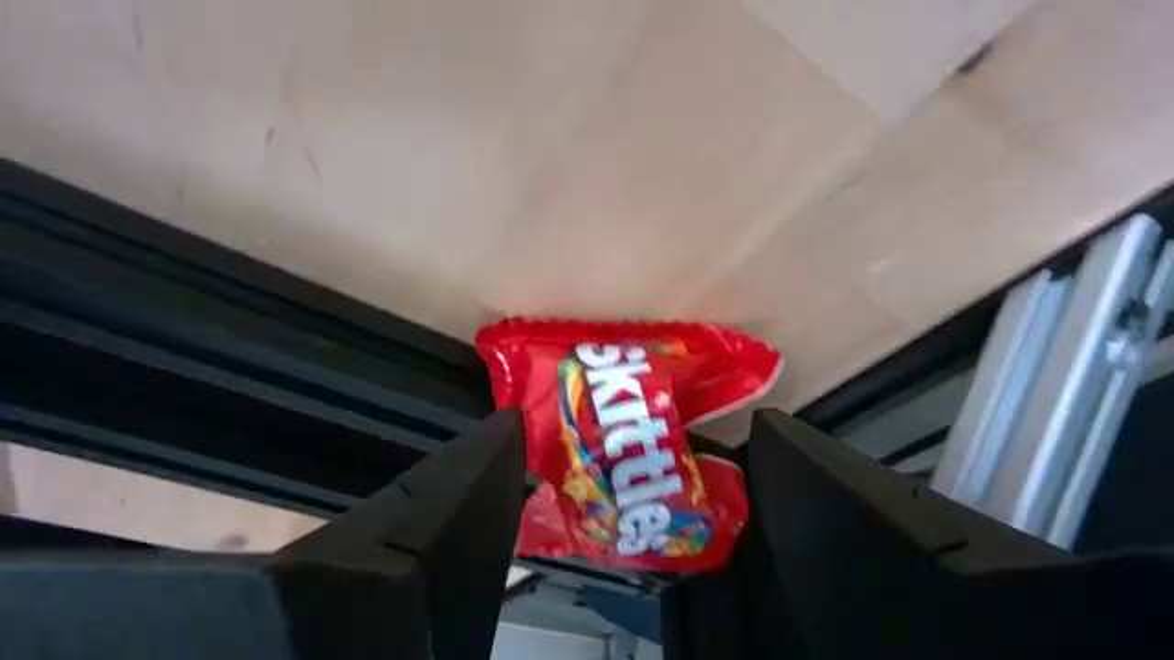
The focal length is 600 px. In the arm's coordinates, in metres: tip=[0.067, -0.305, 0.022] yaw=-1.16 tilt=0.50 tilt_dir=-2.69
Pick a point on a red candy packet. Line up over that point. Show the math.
Red candy packet: at (631, 396)
Spot straight below the gripper: (633, 318)
Gap right in the image ≈ -0.002 m
Gap up in the image ≈ -0.007 m
Image right, in the arm's axes = (cos(yaw), sin(yaw)) = (cos(-1.16), sin(-1.16)) = (0.399, -0.917)
Image up, in the arm's axes = (-sin(yaw), cos(yaw)) = (0.917, 0.399)
Move = gap right × image right + gap up × image up = -0.002 × (0.399, -0.917) + (-0.007) × (0.917, 0.399) = (-0.007, -0.001) m
Target = tip + move = (0.067, -0.305) + (-0.007, -0.001) = (0.060, -0.306) m
Distance to move = √((-0.007)² + (-0.001)²) = 0.007 m
Lined up already (within 0.02 m)? 0.007 < 0.02, so yes
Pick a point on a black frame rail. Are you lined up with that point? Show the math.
Black frame rail: at (219, 292)
Spot straight below the gripper: (633, 318)
Gap right in the image ≈ -0.081 m
Gap up in the image ≈ 0.017 m
Image right, in the arm's axes = (cos(yaw), sin(yaw)) = (cos(-1.16), sin(-1.16)) = (0.399, -0.917)
Image up, in the arm's axes = (-sin(yaw), cos(yaw)) = (0.917, 0.399)
Move = gap right × image right + gap up × image up = -0.081 × (0.399, -0.917) + 0.017 × (0.917, 0.399) = (-0.017, 0.081) m
Target = tip + move = (0.067, -0.305) + (-0.017, 0.081) = (0.050, -0.224) m
Distance to move = √((-0.017)² + 0.081²) = 0.083 m
Lined up (within 0.02 m)? 0.083 ≥ 0.02, so no
